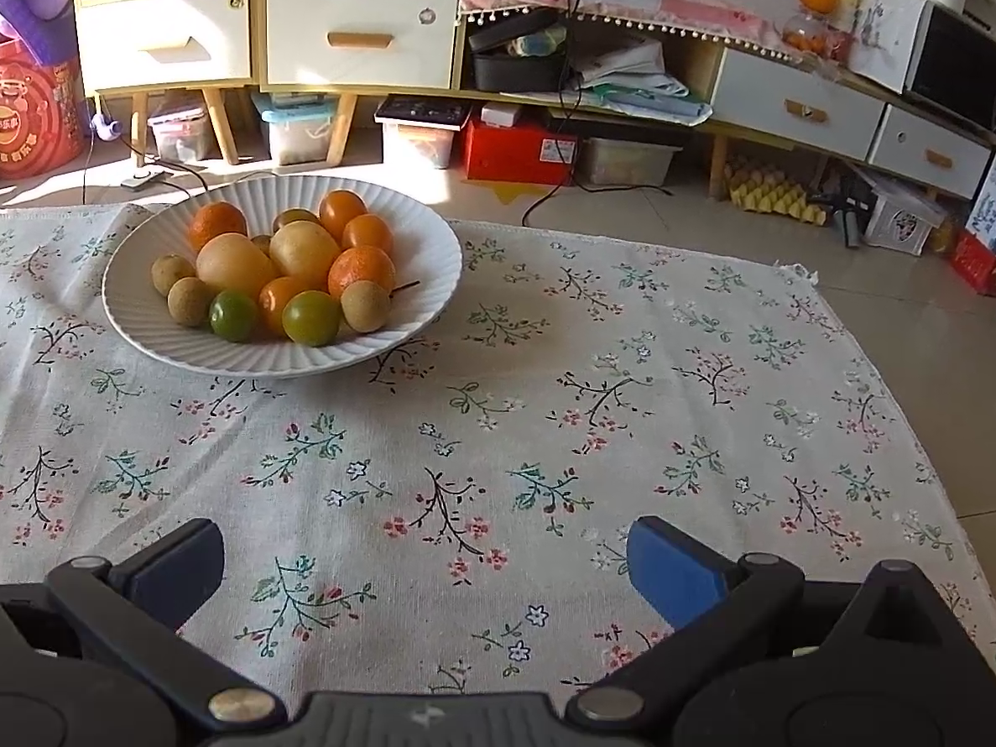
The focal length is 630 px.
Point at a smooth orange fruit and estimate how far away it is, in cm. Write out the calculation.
Pixel: (362, 263)
Edges: (328, 275), (393, 266)
Size in the image = sqrt((393 - 328)^2 + (275 - 266)^2) = 66 px
Physical size: about 3.6 cm
Depth = focal length * physical size / size in the image = 630 * 3.6 / 66 = 34.4 cm
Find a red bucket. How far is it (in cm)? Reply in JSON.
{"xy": [31, 116], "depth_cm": 111.0}
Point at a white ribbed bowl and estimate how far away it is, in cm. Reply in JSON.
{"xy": [427, 253], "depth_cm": 36.5}
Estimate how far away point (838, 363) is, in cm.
37.9
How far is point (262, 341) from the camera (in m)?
0.326
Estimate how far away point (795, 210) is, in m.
1.281
